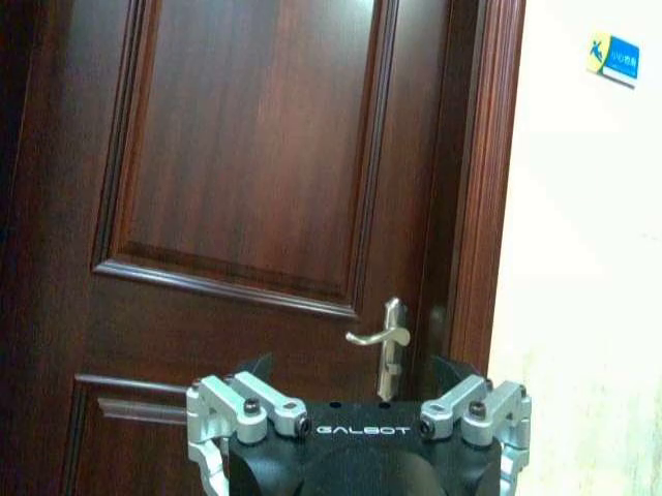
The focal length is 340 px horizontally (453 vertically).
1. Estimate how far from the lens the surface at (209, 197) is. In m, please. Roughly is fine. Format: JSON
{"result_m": 0.57}
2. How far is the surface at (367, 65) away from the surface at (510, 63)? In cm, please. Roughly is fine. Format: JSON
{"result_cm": 24}
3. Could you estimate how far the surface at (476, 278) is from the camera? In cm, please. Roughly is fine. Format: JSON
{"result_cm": 55}
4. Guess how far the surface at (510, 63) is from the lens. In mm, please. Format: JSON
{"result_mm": 562}
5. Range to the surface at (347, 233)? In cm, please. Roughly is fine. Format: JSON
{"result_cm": 62}
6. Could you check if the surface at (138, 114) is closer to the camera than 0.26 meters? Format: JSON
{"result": false}
